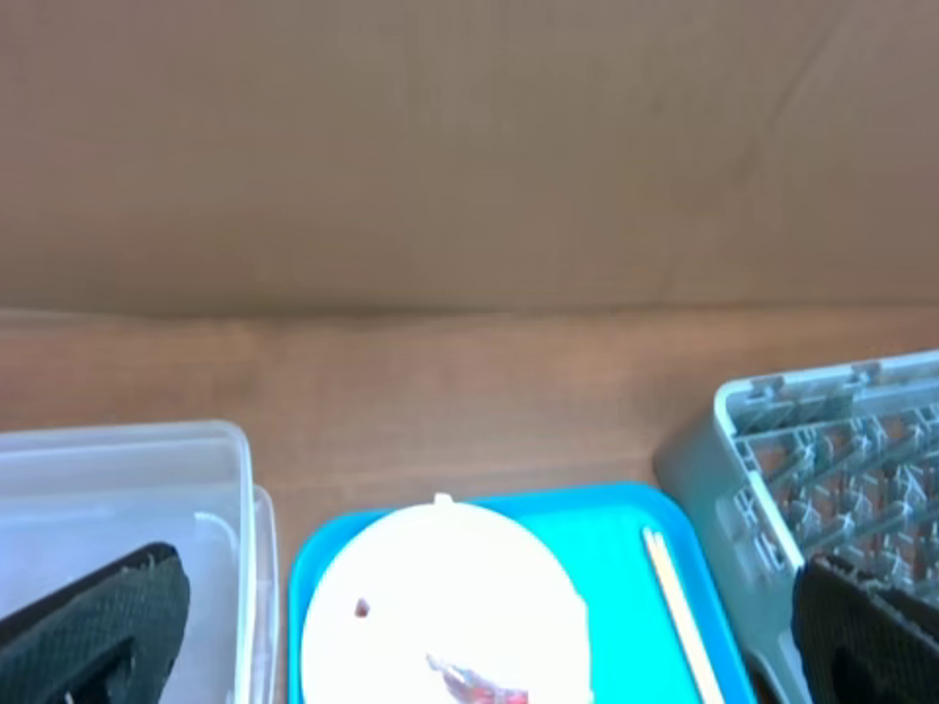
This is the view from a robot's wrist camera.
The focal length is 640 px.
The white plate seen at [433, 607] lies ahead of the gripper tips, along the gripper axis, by 24.8 cm.
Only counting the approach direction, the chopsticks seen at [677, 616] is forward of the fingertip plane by 26.1 cm.
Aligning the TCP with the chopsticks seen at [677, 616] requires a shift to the right.
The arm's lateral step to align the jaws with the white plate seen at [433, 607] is 4.3 cm to the left.
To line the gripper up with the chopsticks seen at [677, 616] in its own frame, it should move 13.3 cm to the right and 30.5 cm down.
